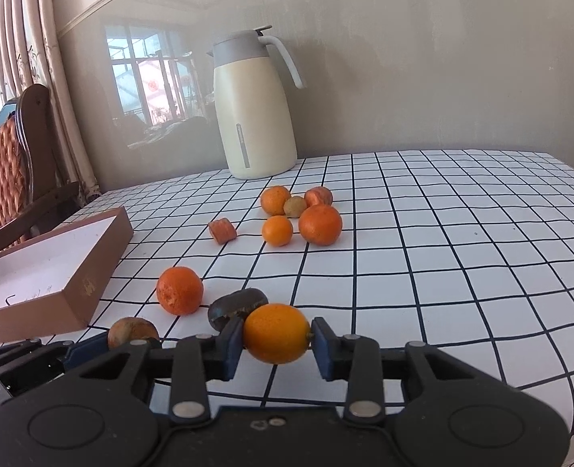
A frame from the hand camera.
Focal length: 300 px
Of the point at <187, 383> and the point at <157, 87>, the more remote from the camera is the point at <157, 87>.
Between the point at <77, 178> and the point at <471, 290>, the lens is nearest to the point at <471, 290>.
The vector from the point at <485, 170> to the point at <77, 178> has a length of 38.7in.
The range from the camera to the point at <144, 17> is 20.4in.
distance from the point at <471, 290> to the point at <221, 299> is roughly 7.3in
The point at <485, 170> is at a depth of 15.9in.
